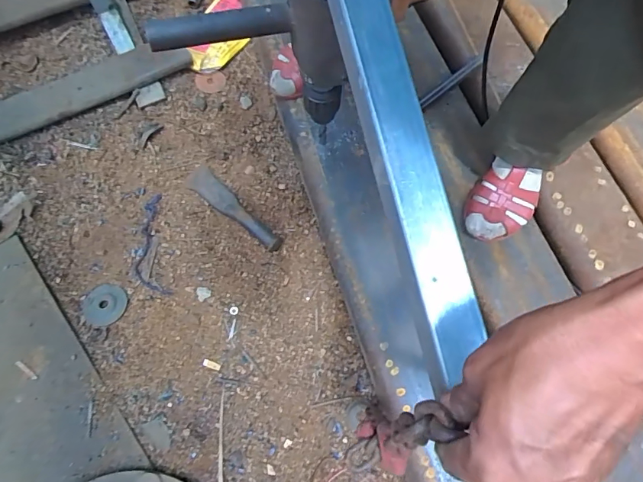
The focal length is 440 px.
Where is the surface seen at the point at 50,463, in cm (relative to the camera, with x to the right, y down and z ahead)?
(-40.9, 33.5, 66.3)

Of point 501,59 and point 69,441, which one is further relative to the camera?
point 501,59

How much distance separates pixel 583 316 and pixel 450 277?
0.126 m

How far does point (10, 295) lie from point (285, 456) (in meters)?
0.540

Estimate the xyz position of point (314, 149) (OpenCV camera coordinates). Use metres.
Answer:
(-0.012, -0.157, 0.758)

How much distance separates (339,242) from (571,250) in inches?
14.71

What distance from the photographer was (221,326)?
2.457 feet

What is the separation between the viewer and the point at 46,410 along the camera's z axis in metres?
0.690

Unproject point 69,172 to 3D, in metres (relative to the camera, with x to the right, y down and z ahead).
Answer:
(-0.489, -0.133, 0.856)

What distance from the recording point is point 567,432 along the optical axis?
18.8 cm

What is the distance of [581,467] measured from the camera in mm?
191

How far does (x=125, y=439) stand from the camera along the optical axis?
678mm

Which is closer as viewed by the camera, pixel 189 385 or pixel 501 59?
pixel 189 385

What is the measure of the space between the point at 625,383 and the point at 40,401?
0.788m

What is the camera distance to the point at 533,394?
19.2 cm

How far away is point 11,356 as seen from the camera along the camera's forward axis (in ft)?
2.364

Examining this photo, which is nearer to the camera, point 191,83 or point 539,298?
point 539,298

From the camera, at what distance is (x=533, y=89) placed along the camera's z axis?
0.553 metres

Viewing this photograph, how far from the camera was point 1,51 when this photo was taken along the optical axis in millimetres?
944

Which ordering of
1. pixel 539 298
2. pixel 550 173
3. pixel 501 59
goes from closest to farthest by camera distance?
pixel 539 298 < pixel 550 173 < pixel 501 59

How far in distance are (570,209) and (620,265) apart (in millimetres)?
113

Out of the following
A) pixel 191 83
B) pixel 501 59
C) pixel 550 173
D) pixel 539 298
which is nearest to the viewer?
pixel 539 298

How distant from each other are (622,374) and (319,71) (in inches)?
18.25
